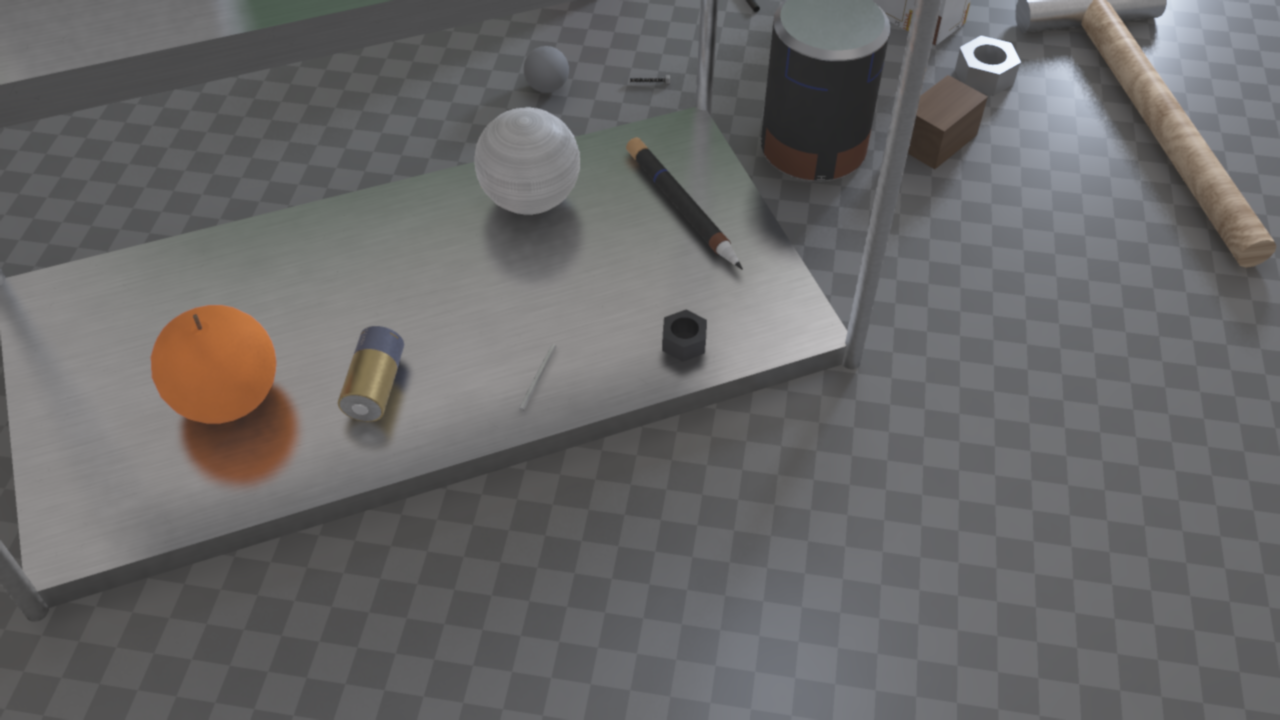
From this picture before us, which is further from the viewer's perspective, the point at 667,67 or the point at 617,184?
the point at 667,67

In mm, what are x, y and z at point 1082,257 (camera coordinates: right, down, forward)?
(288, -67, 834)

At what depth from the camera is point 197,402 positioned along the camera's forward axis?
686 millimetres

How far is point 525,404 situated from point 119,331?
0.252 metres

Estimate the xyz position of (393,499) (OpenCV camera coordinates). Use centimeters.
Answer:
(-13.7, 7.7, 71.0)

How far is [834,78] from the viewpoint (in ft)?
2.637

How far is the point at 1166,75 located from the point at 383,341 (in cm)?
61.5

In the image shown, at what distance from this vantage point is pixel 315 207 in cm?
83.3

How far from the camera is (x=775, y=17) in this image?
0.818m

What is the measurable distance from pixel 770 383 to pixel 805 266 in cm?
8.7

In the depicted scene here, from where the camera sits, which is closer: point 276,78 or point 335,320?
point 335,320

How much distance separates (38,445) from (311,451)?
5.99 inches

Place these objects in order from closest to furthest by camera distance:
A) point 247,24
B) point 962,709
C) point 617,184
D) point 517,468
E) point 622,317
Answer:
point 247,24
point 962,709
point 517,468
point 622,317
point 617,184

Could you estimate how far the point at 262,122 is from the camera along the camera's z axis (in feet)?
2.993

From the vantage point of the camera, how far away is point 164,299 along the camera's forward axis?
78.2 centimetres

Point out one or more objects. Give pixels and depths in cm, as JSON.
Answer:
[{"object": "hammer", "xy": [1158, 112], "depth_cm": 89.3}, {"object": "battery", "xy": [371, 374], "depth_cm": 71.5}]

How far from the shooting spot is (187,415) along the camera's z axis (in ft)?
2.288

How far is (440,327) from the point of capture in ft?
2.525
